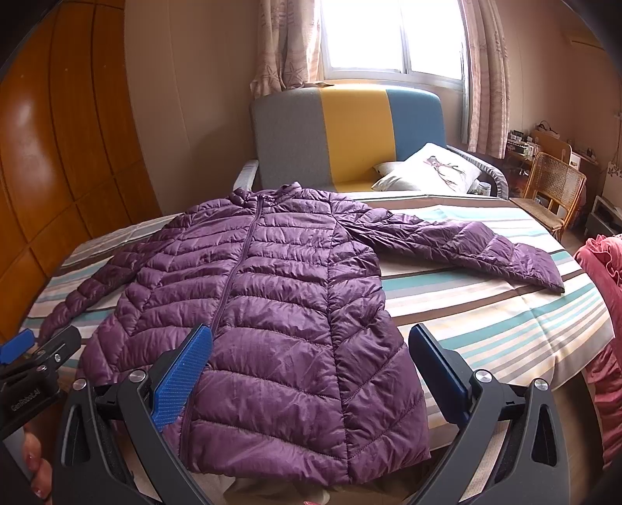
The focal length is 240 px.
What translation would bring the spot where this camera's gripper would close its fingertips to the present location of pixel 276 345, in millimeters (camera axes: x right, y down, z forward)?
(-36, 52, 105)

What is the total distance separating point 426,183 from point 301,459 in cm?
91.9

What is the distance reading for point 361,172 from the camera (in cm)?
121.2

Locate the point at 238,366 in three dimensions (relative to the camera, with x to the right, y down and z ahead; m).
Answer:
(-0.073, 0.107, 0.216)

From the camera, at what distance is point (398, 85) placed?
3.998ft

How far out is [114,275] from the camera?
37.4cm

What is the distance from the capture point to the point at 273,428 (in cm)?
17.0

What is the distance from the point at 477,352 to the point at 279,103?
1297mm

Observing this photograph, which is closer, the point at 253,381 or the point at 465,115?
the point at 253,381

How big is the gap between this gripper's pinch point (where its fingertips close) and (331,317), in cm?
13.6

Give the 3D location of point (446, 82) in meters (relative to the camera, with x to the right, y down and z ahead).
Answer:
(0.966, -1.268, 1.157)

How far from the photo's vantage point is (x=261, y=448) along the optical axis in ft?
0.506

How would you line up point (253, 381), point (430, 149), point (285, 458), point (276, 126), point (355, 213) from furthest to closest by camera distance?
1. point (276, 126)
2. point (430, 149)
3. point (355, 213)
4. point (253, 381)
5. point (285, 458)

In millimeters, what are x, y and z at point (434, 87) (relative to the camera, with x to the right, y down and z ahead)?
(860, -1200, 1185)

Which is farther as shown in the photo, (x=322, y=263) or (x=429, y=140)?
(x=429, y=140)

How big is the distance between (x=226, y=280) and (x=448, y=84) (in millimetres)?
1893

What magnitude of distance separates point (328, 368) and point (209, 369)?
121 mm

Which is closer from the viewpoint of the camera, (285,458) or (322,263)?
(285,458)

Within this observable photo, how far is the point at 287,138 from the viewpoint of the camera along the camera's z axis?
112.3 cm

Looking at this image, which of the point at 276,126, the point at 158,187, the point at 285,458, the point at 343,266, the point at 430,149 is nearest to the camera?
the point at 285,458

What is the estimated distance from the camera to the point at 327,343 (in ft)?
0.771

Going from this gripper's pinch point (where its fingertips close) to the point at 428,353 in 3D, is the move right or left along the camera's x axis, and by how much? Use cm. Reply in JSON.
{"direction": "right", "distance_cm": 5.0}

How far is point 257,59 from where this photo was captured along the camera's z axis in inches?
39.40

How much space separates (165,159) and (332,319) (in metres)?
1.734

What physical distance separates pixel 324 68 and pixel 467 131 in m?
1.069

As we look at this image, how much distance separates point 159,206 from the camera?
5.201 feet

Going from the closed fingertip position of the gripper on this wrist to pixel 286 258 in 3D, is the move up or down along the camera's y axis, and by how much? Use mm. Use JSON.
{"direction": "up", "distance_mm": 38}
